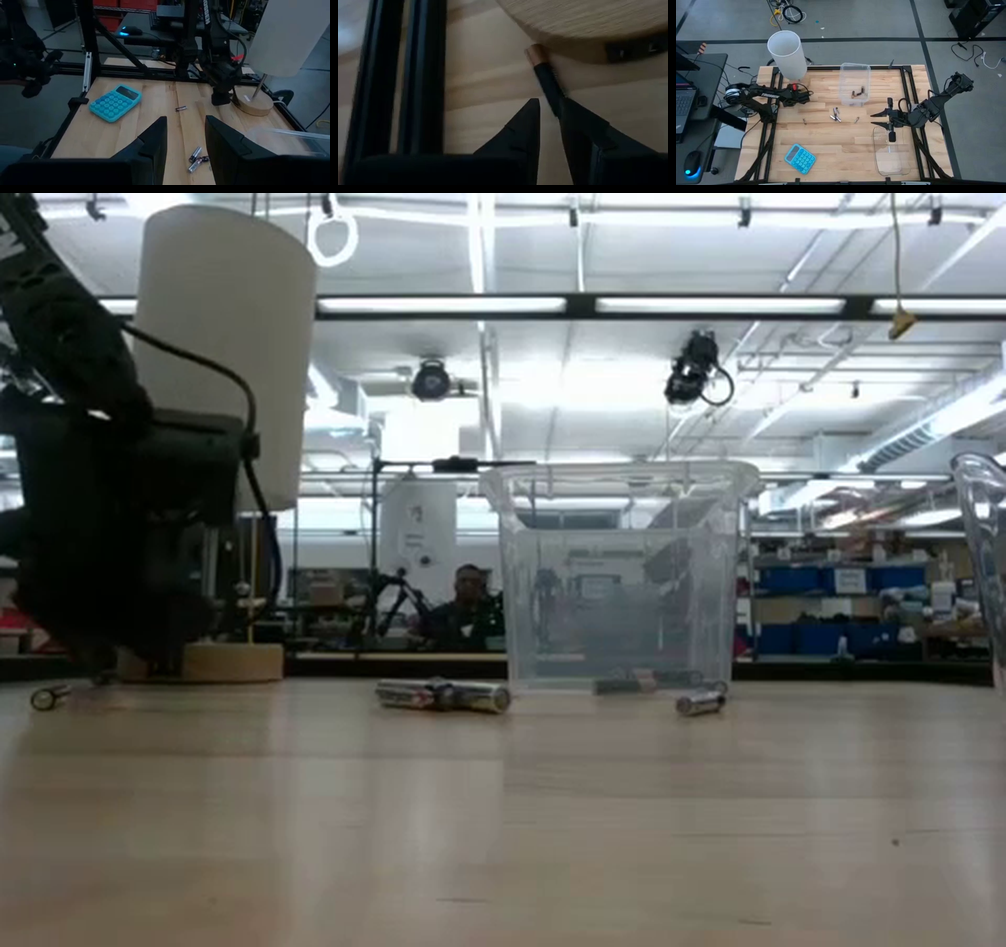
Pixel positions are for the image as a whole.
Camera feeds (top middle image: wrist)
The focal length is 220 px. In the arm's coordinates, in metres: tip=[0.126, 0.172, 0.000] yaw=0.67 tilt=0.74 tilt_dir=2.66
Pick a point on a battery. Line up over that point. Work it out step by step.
Battery: pixel (544, 75)
Where the gripper would land: (552, 110)
Error right in the image ≈ -0.002 m
Error up in the image ≈ 0.020 m
Image right, in the arm's axes = (cos(yaw), sin(yaw)) = (cos(0.67), sin(0.67)) = (0.784, 0.621)
Image up, in the arm's axes = (-sin(yaw), cos(yaw)) = (-0.621, 0.784)
Move = error right · image right + error up · image up = -0.002 · (0.784, 0.621) + 0.020 · (-0.621, 0.784) = (-0.014, 0.014) m
Target = tip + move = (0.126, 0.172) + (-0.014, 0.014) = (0.112, 0.186) m
Distance to move = √((-0.014)² + 0.014²) = 0.01980 m
Lined up already (within 0.02 m)? 0.01980 < 0.02, so yes
